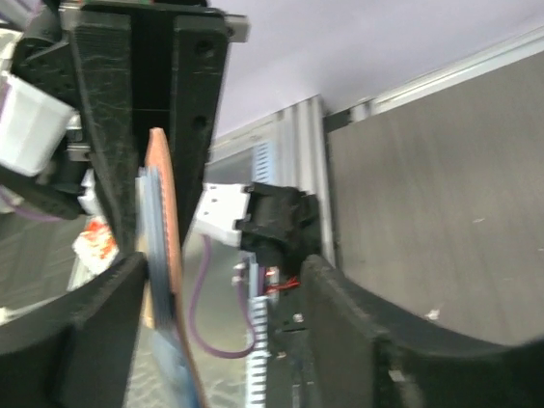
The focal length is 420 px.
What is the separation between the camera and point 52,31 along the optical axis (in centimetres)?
26.2

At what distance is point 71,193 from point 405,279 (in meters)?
0.403

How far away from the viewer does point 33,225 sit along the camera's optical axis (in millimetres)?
2922

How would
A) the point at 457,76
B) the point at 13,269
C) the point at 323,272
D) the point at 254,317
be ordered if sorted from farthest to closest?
the point at 13,269, the point at 457,76, the point at 254,317, the point at 323,272

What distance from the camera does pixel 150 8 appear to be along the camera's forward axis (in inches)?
6.30

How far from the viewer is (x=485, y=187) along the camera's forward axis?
51.3 cm

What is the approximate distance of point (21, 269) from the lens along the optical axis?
8.813 feet

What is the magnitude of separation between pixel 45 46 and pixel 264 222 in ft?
0.919

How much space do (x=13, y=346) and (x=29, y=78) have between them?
0.294 metres

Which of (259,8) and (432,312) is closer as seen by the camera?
(432,312)

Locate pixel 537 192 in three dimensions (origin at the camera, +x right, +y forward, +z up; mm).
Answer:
(287, 482, 12)

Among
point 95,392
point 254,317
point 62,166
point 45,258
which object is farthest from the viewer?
point 45,258

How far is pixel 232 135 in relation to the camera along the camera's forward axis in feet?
2.681

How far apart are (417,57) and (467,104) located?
14.5cm

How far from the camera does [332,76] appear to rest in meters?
0.716

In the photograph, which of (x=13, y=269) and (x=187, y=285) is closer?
(x=187, y=285)

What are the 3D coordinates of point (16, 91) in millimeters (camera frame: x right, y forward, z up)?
(-202, 312, 90)

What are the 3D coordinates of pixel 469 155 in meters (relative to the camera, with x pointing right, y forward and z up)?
(0.244, 0.545, 0.060)

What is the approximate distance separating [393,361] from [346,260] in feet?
1.636

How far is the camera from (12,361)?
0.053 metres

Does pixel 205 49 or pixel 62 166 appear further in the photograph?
pixel 62 166

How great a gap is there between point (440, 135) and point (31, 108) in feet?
1.618

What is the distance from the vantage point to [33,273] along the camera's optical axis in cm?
258.0
